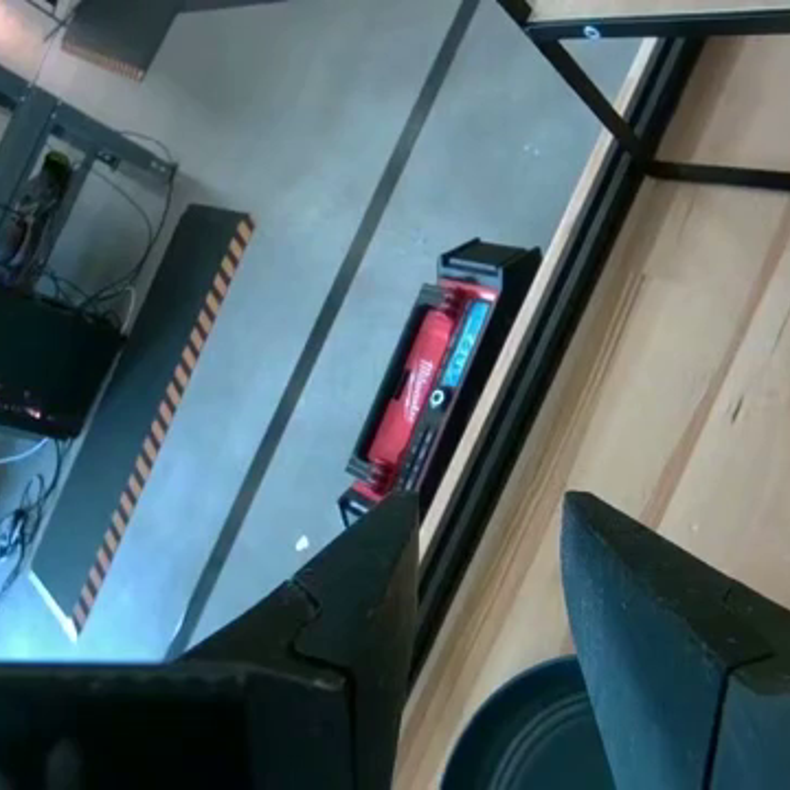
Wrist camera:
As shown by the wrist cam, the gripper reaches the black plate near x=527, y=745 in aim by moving down.
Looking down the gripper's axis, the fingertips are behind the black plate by 18.0 cm.
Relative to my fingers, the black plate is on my right.
